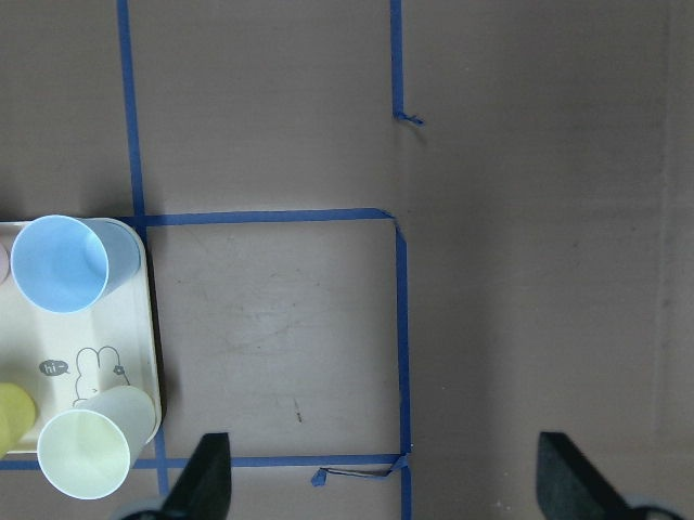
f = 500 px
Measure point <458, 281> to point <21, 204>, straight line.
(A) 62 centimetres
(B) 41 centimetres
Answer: (B) 41 centimetres
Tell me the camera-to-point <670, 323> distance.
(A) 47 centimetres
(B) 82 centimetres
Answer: (A) 47 centimetres
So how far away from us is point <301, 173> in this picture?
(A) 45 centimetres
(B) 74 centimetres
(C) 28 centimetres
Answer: (A) 45 centimetres
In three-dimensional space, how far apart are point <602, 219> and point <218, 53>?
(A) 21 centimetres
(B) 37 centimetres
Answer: (B) 37 centimetres
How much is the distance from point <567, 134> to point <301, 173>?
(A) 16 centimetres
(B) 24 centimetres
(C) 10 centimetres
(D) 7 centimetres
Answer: (B) 24 centimetres
